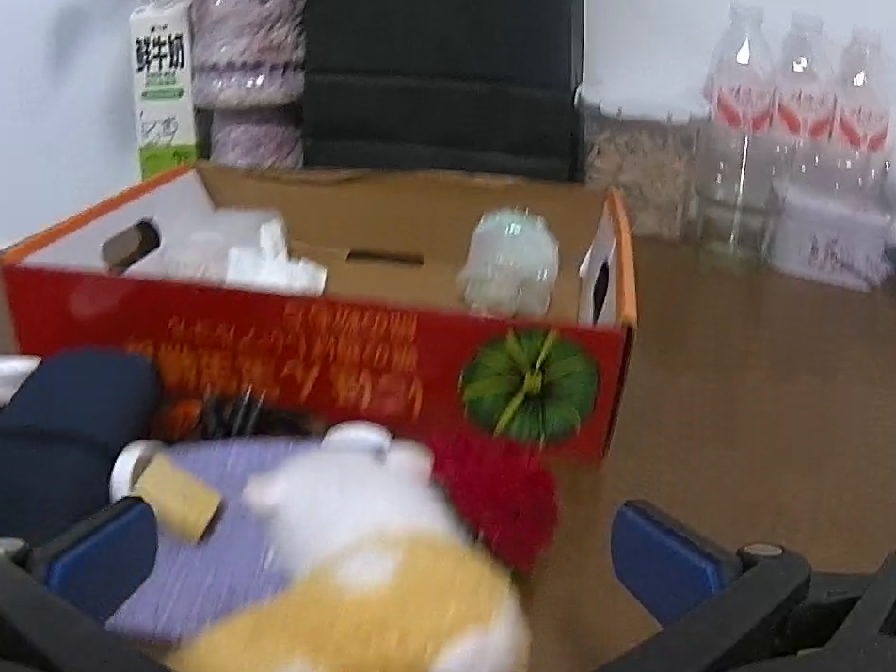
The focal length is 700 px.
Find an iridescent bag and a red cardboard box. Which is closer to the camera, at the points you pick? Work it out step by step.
Iridescent bag: at (513, 249), depth ≈ 41.2 cm
Red cardboard box: at (327, 356), depth ≈ 31.2 cm
Depths: 31.2 < 41.2
Answer: red cardboard box
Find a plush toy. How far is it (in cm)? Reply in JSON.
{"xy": [376, 592], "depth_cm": 16.8}
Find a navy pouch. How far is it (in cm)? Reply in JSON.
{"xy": [55, 441], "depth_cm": 25.3}
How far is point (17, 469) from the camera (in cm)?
24.1
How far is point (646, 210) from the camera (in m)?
0.58
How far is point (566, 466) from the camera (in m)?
0.31
